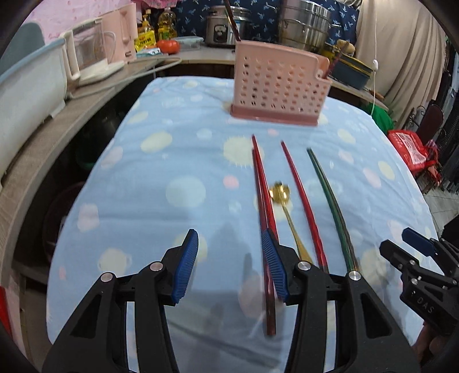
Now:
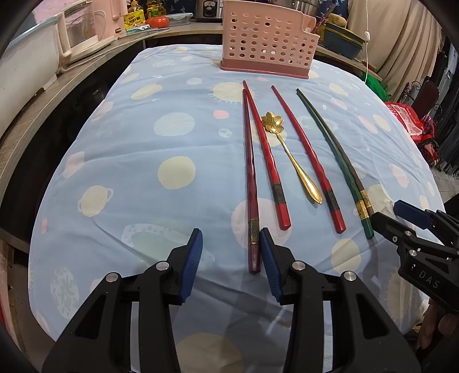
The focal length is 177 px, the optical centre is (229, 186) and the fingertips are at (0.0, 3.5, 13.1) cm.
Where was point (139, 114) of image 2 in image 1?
[150, 172]
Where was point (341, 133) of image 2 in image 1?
[344, 196]
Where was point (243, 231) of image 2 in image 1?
[247, 304]
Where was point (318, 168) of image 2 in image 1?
[317, 243]
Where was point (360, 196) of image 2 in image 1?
[352, 265]
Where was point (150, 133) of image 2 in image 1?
[162, 200]
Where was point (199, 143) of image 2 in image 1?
[210, 219]
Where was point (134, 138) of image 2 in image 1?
[146, 203]
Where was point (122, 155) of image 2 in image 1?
[136, 221]
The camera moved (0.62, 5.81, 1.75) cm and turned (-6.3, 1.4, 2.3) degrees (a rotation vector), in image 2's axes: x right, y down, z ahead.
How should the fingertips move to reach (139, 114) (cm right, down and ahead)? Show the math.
In image 1: (150, 172)
Lens distortion: too large to triangulate
Depth ≈ 20.1 cm
Right of the camera ≈ -12.1 cm
Down from the camera ≈ -9.7 cm
From the fingertips = (right, down, depth) − fingertips = (-12.1, -9.7, 20.1) − (0.0, 3.5, 13.1) = (-12.1, -13.2, 7.0) cm
Between the fingers? no
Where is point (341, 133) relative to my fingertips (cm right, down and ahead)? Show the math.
In image 1: (344, 196)
Lens distortion: too large to triangulate
Depth ≈ 20.4 cm
Right of the camera ≈ 15.6 cm
Down from the camera ≈ -7.3 cm
From the fingertips = (right, down, depth) − fingertips = (15.6, -7.3, 20.4) − (0.0, 3.5, 13.1) = (15.6, -10.8, 7.3) cm
Between the fingers? no
